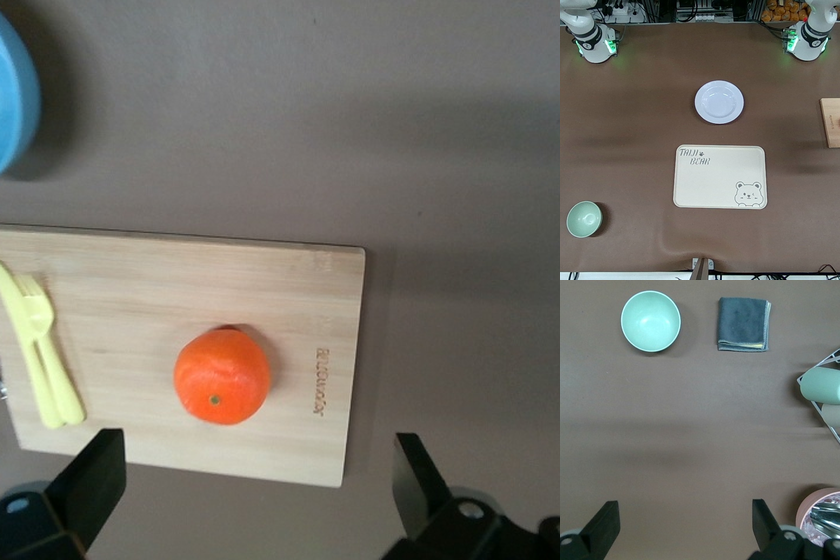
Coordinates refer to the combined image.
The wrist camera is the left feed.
What's the depth to the orange @ 220,375? I need it in cm.
33.2 cm.
Tell me: the spot at pixel 381,231 or the spot at pixel 282,20, which is nearer the camera?
The spot at pixel 282,20.
camera-to-spot at pixel 53,281 minus camera-to-spot at pixel 205,38? I need it in cm.
7.7 cm.
Camera-wise, the spot at pixel 246,24 or the spot at pixel 69,361, which is closer?
The spot at pixel 246,24.
